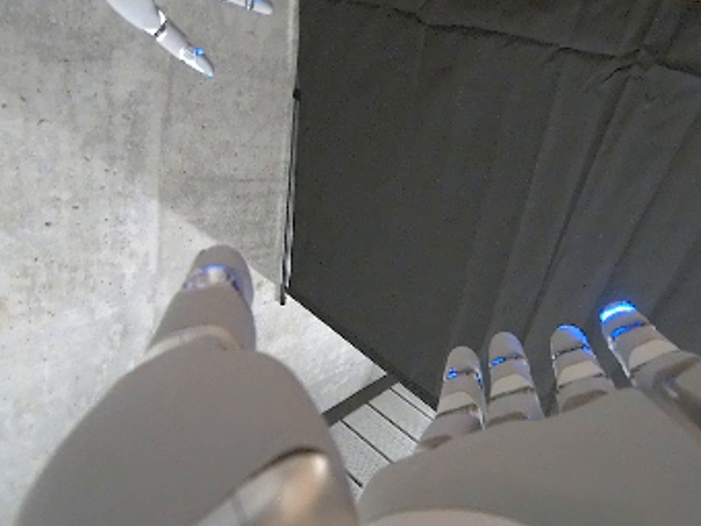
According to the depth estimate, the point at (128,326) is 108.9 cm from the camera.
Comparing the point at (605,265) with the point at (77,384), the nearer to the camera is the point at (605,265).
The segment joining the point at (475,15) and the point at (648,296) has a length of 54.1 cm.
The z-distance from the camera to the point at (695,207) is 67.4 cm.
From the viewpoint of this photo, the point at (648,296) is 74.0 cm away.
